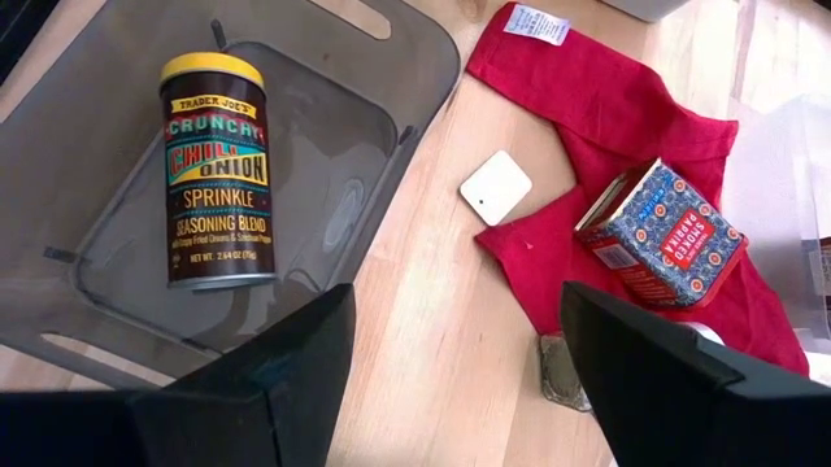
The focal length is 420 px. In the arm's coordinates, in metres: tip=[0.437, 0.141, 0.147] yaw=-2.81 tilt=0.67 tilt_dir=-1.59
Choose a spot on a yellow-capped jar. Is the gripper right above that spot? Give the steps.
Yellow-capped jar: at (216, 169)
Where the gripper would land: (367, 328)
Error right in the picture ≈ -0.081 m
Error up in the picture ≈ 0.067 m
Picture right, in the arm's axes = (cos(yaw), sin(yaw)) = (cos(-2.81), sin(-2.81)) = (-0.946, -0.326)
Picture up, in the arm's axes = (-sin(yaw), cos(yaw)) = (0.326, -0.946)
Move = error right × picture right + error up × picture up = -0.081 × (-0.946, -0.326) + 0.067 × (0.326, -0.946) = (0.098, -0.037) m
New position = tip + move = (0.437, 0.141) + (0.098, -0.037) = (0.535, 0.104) m
Distance to move = √(0.098² + (-0.037)²) = 0.105 m
Lined up (within 0.02 m)? 0.105 ≥ 0.02, so no
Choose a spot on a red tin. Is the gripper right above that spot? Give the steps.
Red tin: at (662, 234)
Where the gripper would land: (367, 328)
Error right in the picture ≈ 0.176 m
Error up in the picture ≈ 0.058 m
Picture right, in the arm's axes = (cos(yaw), sin(yaw)) = (cos(-2.81), sin(-2.81)) = (-0.946, -0.326)
Picture up, in the arm's axes = (-sin(yaw), cos(yaw)) = (0.326, -0.946)
Move = error right × picture right + error up × picture up = 0.176 × (-0.946, -0.326) + 0.058 × (0.326, -0.946) = (-0.148, -0.112) m
New position = tip + move = (0.437, 0.141) + (-0.148, -0.112) = (0.289, 0.029) m
Distance to move = √((-0.148)² + (-0.112)²) = 0.186 m
Lined up (within 0.02 m)? 0.186 ≥ 0.02, so no
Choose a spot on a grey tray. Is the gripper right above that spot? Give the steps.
Grey tray: at (388, 52)
Where the gripper would land: (367, 328)
Error right in the picture ≈ 0.008 m
Error up in the picture ≈ 0.187 m
Picture right, in the arm's axes = (cos(yaw), sin(yaw)) = (cos(-2.81), sin(-2.81)) = (-0.946, -0.326)
Picture up, in the arm's axes = (-sin(yaw), cos(yaw)) = (0.326, -0.946)
Move = error right × picture right + error up × picture up = 0.008 × (-0.946, -0.326) + 0.187 × (0.326, -0.946) = (0.053, -0.180) m
New position = tip + move = (0.437, 0.141) + (0.053, -0.180) = (0.490, -0.039) m
Distance to move = √(0.053² + (-0.180)²) = 0.188 m
Lined up (within 0.02 m)? 0.188 ≥ 0.02, so no
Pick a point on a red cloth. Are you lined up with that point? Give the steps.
Red cloth: at (610, 117)
Where the gripper would land: (367, 328)
Error right in the picture ≈ 0.175 m
Error up in the picture ≈ 0.155 m
Picture right, in the arm's axes = (cos(yaw), sin(yaw)) = (cos(-2.81), sin(-2.81)) = (-0.946, -0.326)
Picture up, in the arm's axes = (-sin(yaw), cos(yaw)) = (0.326, -0.946)
Move = error right × picture right + error up × picture up = 0.175 × (-0.946, -0.326) + 0.155 × (0.326, -0.946) = (-0.115, -0.204) m
New position = tip + move = (0.437, 0.141) + (-0.115, -0.204) = (0.322, -0.063) m
Distance to move = √((-0.115)² + (-0.204)²) = 0.234 m
Lined up (within 0.02 m)? 0.234 ≥ 0.02, so no
